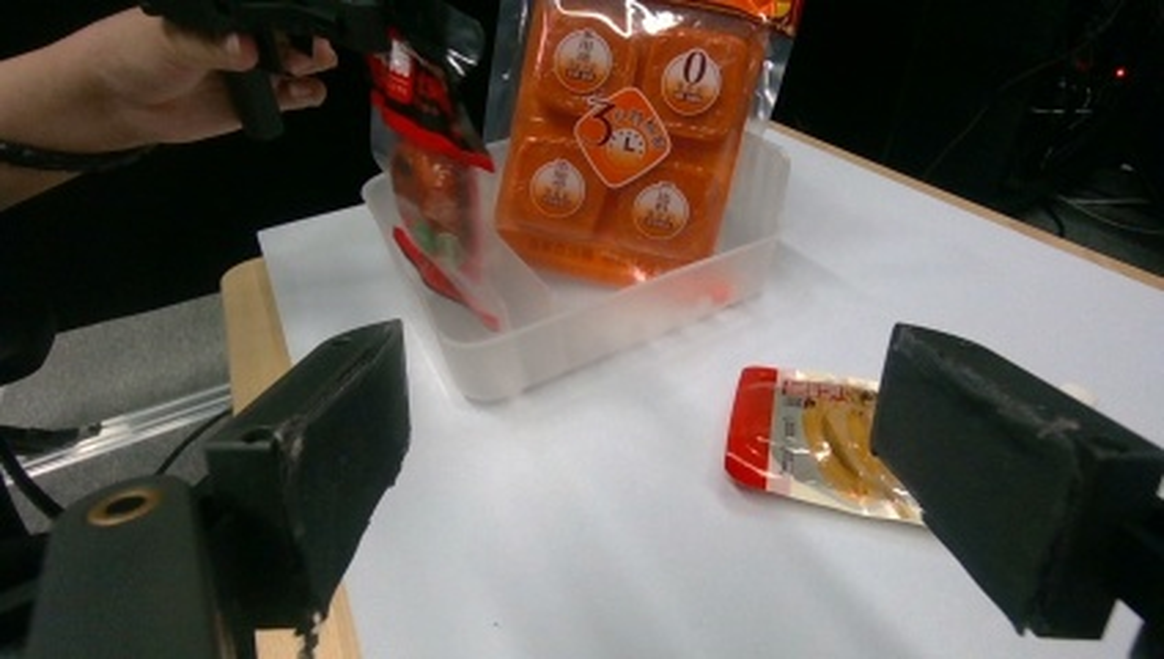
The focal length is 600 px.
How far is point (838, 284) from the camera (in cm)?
40.4
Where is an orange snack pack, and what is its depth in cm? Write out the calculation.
Location: (641, 70)
Edges: (515, 111), (737, 148)
Size in the image = √((737 − 515)² + (148 − 111)²) = 225 px
True size ≈ 14.4 cm
Distance from the camera = focal length × true size ÷ size in the image = 600 × 14.4 ÷ 225 = 38.4 cm
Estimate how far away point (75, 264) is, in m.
1.297
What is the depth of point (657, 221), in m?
0.386
